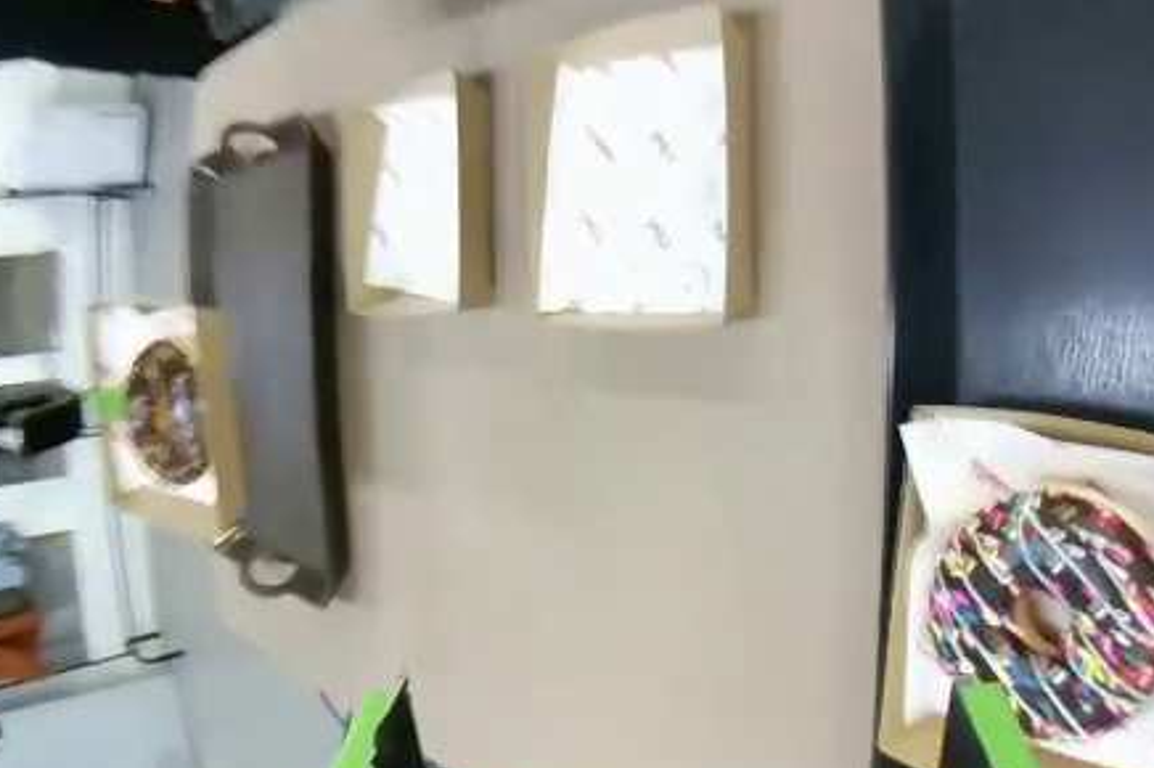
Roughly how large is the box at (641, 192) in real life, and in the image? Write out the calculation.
True span: about 15.1 cm
Edge pixels: (641, 19), (641, 327)
Span in pixels = 327 - 19 = 308 px
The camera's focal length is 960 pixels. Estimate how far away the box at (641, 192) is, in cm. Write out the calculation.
Depth = focal length * true span / span in pixels = 960 * 15.1 / 308 = 47.1 cm
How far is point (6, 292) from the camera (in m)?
3.195
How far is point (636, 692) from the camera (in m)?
0.513
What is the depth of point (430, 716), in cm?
67.2
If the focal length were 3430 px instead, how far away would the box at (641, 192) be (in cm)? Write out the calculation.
Depth = focal length * true span / span in pixels = 3430 * 15.1 / 308 = 168.2 cm
